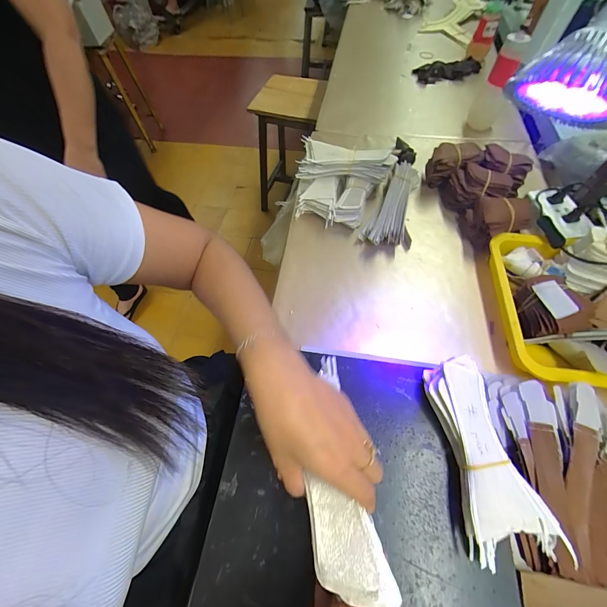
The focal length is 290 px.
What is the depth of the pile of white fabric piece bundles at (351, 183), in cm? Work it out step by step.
Edge pixels: (297, 166), (387, 179)
True size ≈ 18.3 cm
Apparent size = √((387 − 297)² + (179 − 166)²) = 91 px
Distance from the camera = focal length × true size / apparent size = 290 × 18.3 / 91 = 58.3 cm
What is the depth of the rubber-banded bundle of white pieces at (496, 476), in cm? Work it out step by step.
Edge pixels: (461, 355), (575, 569)
True size ≈ 26.1 cm
Apparent size = √((575 − 461)² + (569 − 355)²) = 242 px
Distance from the camera = focal length × true size / apparent size = 290 × 26.1 / 242 = 31.3 cm
